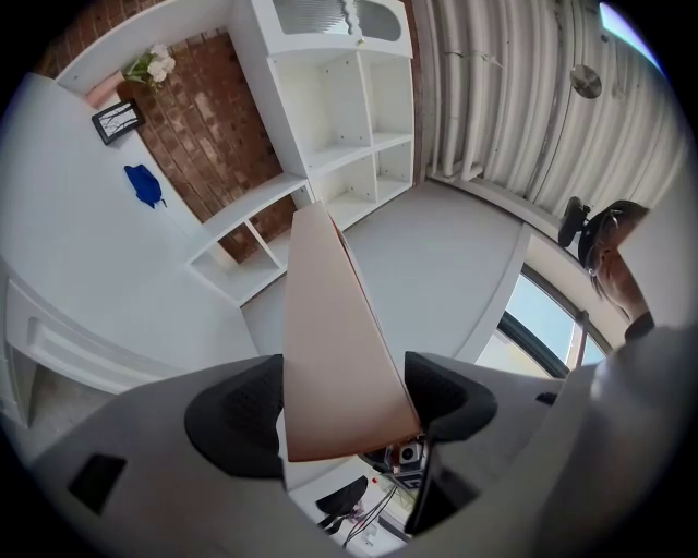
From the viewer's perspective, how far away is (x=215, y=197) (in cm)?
55.4

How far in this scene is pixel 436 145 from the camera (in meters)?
1.047

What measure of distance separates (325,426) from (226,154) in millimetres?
863

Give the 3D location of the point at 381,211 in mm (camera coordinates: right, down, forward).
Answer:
(269, -548, 1289)

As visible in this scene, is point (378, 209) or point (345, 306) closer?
point (345, 306)

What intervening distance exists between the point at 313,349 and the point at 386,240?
109.4 centimetres

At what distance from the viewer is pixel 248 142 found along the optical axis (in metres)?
0.508

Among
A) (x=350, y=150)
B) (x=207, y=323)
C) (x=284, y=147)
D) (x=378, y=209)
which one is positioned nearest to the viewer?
(x=207, y=323)

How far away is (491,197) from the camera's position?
1.099m

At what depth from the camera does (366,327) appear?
8.7 cm

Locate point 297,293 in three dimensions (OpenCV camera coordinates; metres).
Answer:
(-0.036, 0.011, 0.111)

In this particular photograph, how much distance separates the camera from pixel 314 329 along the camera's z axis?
9.4 cm

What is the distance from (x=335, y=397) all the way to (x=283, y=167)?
0.809 m

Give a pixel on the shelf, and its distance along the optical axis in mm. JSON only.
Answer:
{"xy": [365, 143], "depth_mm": 574}

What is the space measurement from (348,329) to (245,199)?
668 mm

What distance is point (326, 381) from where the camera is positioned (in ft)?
0.233

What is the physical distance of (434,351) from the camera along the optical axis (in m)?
0.671
